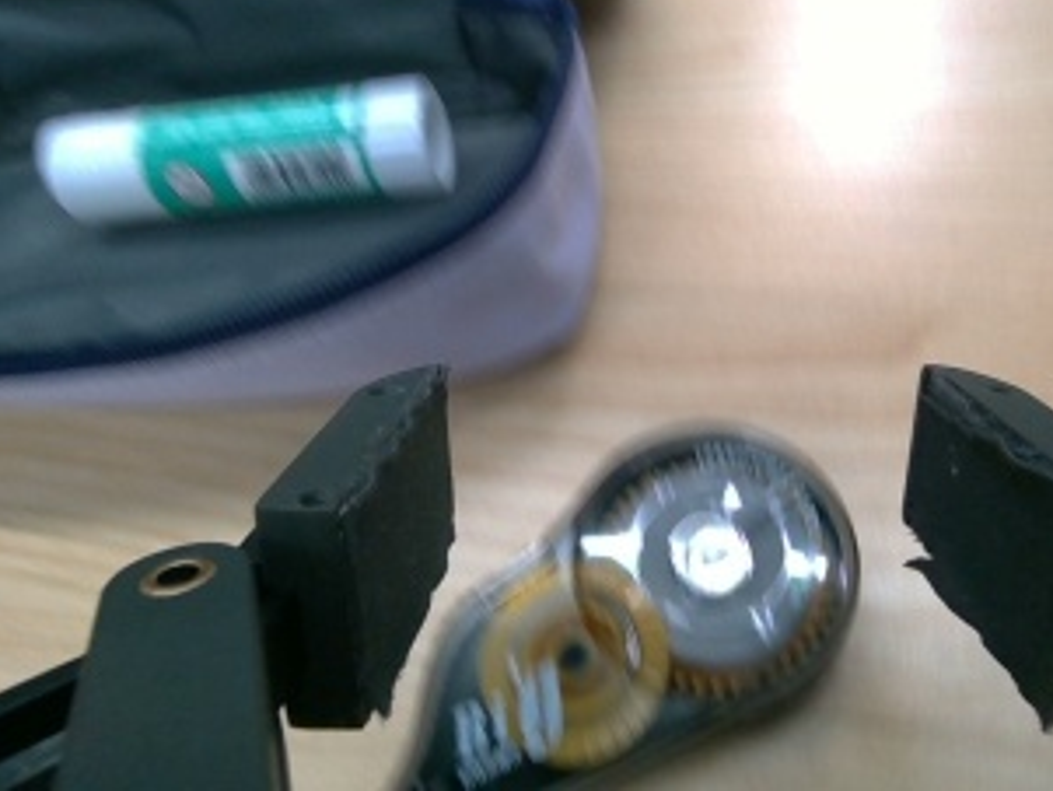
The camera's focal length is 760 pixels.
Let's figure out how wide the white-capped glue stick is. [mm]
26 millimetres.
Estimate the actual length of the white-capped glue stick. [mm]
99 millimetres.
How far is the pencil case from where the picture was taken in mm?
175 millimetres.
